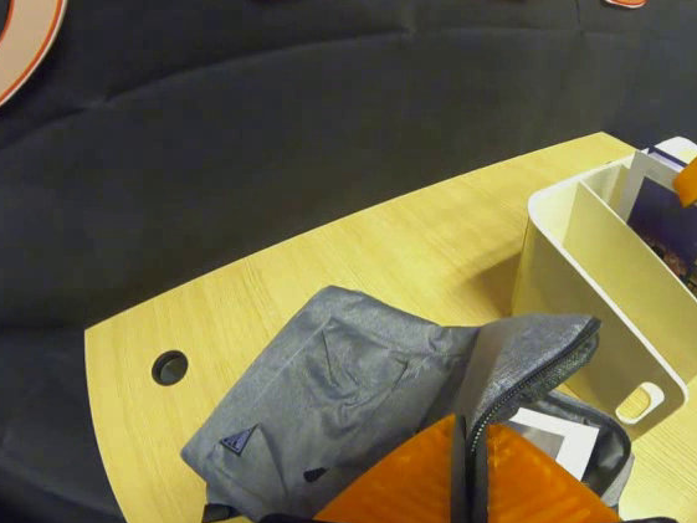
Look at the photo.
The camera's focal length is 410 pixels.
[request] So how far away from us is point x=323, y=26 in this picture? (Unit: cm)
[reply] 35
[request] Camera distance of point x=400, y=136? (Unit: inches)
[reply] 21
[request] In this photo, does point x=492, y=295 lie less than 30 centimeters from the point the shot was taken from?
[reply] No.
